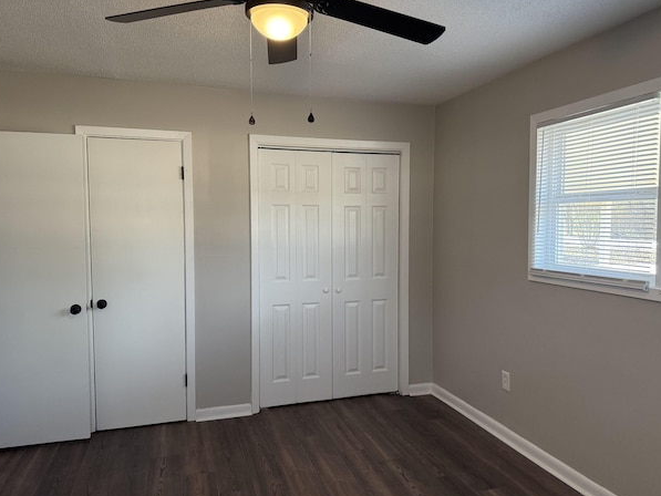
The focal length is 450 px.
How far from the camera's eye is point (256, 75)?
9.72 ft

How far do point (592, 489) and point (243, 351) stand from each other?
235 cm

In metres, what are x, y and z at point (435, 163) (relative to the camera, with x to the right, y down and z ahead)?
(0.89, -0.72, 3.77)

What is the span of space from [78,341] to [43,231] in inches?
29.4

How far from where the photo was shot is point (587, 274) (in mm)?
2358

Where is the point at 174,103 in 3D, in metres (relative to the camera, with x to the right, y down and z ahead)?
(-1.11, -1.02, 3.19)

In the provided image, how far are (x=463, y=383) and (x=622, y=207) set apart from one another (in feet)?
6.01

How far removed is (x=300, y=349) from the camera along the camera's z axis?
3600mm

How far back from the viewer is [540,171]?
265 centimetres

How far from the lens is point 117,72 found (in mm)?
2933

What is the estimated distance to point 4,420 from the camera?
2893 mm

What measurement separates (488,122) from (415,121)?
2.53 ft

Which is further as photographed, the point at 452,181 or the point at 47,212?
the point at 452,181

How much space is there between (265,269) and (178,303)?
2.20 feet

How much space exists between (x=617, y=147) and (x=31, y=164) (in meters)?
3.38

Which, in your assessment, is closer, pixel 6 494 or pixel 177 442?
pixel 6 494

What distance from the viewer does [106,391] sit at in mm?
3136

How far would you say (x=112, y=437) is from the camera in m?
3.05

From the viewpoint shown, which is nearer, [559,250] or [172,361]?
[559,250]

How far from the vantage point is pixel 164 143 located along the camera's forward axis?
3180 mm

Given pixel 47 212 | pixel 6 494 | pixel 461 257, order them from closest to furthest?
pixel 6 494 → pixel 47 212 → pixel 461 257

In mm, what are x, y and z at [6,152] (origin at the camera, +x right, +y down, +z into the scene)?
(-2024, -598, 2831)

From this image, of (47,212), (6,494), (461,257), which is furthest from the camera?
(461,257)
